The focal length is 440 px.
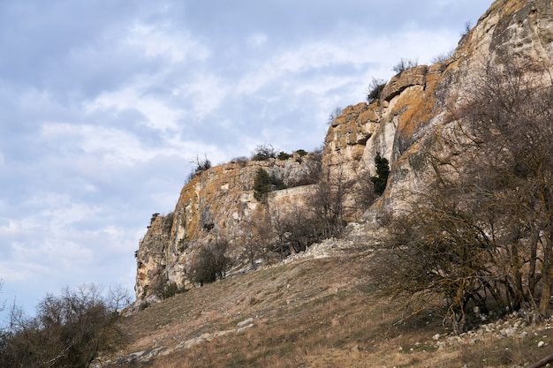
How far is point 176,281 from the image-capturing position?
6731cm

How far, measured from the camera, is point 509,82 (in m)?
14.1

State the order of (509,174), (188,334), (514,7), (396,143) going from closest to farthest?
(509,174) → (188,334) → (514,7) → (396,143)

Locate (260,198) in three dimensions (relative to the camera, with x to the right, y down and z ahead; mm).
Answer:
(-2570, 2223, 69375)

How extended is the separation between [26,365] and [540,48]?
117ft

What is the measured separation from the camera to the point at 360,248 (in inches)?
582

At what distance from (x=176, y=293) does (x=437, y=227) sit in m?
52.7

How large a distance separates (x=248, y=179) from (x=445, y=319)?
62055 millimetres

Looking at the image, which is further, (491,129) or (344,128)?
(344,128)

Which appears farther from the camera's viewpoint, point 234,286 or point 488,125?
point 234,286

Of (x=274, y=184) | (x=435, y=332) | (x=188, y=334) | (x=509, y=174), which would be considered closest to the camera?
(x=509, y=174)

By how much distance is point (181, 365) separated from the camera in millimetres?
19266

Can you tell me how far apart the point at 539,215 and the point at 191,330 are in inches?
888

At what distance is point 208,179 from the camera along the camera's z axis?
259ft

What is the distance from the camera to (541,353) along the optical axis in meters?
8.52

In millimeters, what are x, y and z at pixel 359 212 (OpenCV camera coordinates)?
(10140, 3470, 54156)

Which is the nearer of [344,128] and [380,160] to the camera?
[380,160]

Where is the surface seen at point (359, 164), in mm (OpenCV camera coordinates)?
(11283, -2627, 59625)

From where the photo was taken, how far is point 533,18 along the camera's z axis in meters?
31.9

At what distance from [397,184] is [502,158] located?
24201 mm

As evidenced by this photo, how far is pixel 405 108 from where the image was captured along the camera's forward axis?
1940 inches

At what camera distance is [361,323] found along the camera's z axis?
57.2 feet

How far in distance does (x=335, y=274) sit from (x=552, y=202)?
65.6 ft
